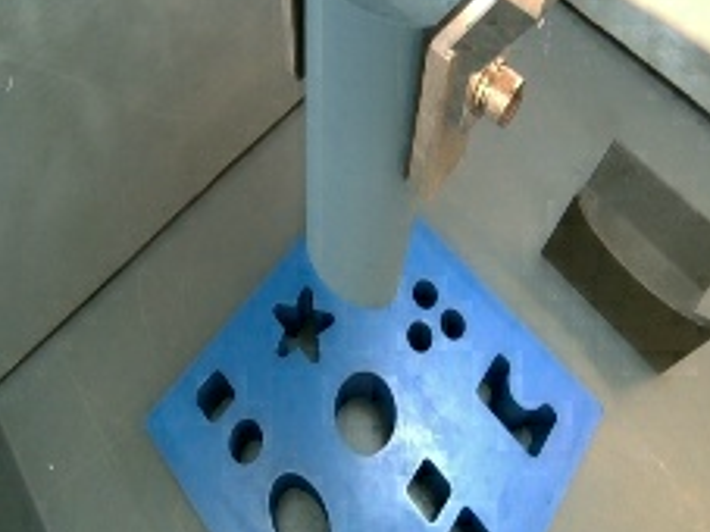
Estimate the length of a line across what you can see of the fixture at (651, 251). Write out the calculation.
Real size: about 11.3 cm
Edges: (596, 307), (693, 210)
Size in pixels = sqrt((693 - 596)^2 + (307 - 210)^2) = 137 px
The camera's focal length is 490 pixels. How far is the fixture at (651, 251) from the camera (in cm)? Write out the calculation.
Distance from the camera = focal length * real size / size in pixels = 490 * 11.3 / 137 = 40.4 cm
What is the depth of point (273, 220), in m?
0.453
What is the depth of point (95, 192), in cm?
40.9
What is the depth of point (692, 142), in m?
0.500
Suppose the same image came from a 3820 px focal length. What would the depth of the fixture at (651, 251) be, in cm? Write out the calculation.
Distance from the camera = focal length * real size / size in pixels = 3820 * 11.3 / 137 = 315.1 cm
